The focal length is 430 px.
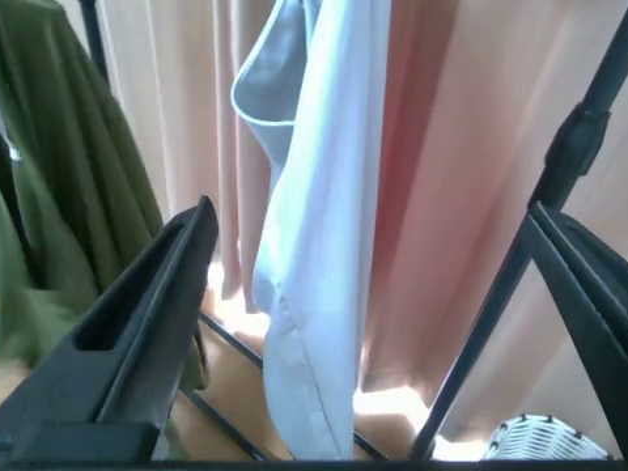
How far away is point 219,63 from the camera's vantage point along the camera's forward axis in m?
0.721

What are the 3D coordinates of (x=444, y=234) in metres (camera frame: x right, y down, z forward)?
(0.197, -0.001, 0.630)

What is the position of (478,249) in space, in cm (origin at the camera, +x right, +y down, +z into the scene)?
(24.7, 2.0, 62.4)

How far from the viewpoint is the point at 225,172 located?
33.58 inches

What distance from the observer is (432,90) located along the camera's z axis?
1.714 ft

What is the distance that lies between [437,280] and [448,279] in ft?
0.059

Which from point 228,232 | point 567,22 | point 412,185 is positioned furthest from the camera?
point 228,232

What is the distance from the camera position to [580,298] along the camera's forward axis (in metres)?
0.099

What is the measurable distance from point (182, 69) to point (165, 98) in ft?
0.273

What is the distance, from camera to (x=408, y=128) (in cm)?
55.9

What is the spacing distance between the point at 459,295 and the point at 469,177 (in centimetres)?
22.3

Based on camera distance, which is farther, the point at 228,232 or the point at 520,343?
the point at 228,232

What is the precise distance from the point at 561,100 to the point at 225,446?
0.864 meters

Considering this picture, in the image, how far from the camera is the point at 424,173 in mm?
576

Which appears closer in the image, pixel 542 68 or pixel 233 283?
pixel 542 68

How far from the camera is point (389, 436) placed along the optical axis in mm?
877

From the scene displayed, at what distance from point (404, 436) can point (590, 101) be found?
0.791m

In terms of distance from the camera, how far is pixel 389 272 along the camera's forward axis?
70.1cm

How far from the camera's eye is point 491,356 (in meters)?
0.732

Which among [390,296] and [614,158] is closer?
[614,158]

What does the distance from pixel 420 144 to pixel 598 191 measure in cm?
22.5

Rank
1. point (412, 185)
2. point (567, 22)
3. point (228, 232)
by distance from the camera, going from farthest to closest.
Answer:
point (228, 232), point (412, 185), point (567, 22)

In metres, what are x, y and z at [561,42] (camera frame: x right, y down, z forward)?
(0.268, -0.208, 0.440)
